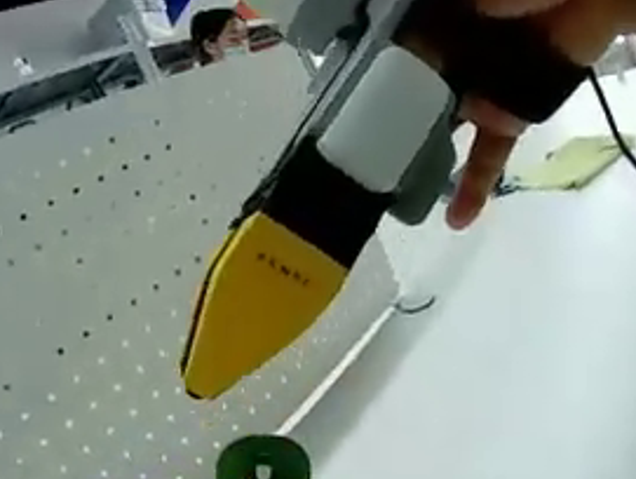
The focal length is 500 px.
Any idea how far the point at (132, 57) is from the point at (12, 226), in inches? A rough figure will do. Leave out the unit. 103
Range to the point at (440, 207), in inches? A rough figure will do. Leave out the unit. 39
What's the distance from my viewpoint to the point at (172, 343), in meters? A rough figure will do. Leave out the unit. 0.41
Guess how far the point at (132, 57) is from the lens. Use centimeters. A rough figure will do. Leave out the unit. 258
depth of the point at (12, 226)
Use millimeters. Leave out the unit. 317
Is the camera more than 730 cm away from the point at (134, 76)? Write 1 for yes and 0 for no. 0
